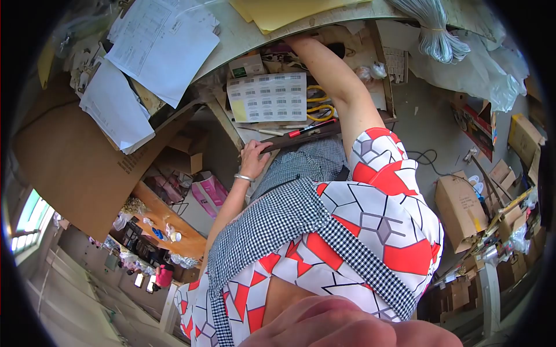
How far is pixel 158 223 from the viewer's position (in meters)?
1.261

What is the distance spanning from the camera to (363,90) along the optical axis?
23.9 cm

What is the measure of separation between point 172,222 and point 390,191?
4.815 ft

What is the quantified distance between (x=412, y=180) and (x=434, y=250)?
0.276 feet

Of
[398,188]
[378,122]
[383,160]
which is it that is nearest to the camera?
[398,188]

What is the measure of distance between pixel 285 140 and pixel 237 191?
0.205 metres

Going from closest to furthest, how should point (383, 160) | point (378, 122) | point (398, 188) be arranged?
point (398, 188) < point (383, 160) < point (378, 122)

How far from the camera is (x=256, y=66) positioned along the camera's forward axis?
388mm

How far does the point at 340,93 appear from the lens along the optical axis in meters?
0.263

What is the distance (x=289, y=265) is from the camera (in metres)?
0.182

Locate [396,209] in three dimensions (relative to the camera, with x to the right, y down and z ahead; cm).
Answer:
(10.8, 2.2, 14.0)

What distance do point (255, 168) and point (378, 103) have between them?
1.368 feet

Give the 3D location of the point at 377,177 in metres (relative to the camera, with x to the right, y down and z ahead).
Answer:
(0.110, -0.010, 0.179)

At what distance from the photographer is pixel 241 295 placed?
18.8 centimetres

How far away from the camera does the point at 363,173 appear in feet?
0.650

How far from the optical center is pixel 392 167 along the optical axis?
175 mm

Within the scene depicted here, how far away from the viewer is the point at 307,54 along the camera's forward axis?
10.41 inches

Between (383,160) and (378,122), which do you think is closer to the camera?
(383,160)

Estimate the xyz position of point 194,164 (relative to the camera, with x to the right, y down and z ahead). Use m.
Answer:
(-0.591, -0.148, 1.144)

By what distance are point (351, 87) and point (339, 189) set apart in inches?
6.84

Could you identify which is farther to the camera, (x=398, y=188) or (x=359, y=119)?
(x=359, y=119)

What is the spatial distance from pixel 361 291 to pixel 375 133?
0.615 ft
